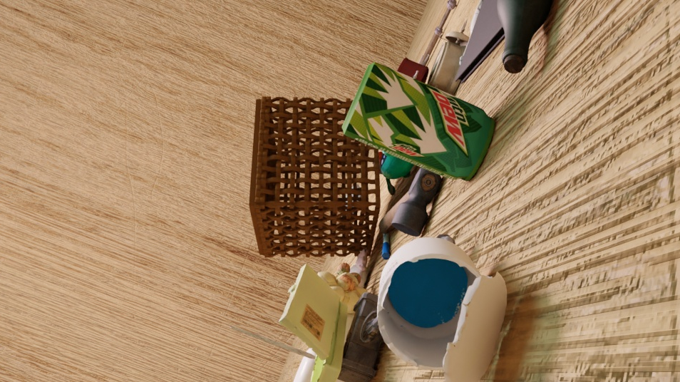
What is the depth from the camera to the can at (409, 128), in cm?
68.8
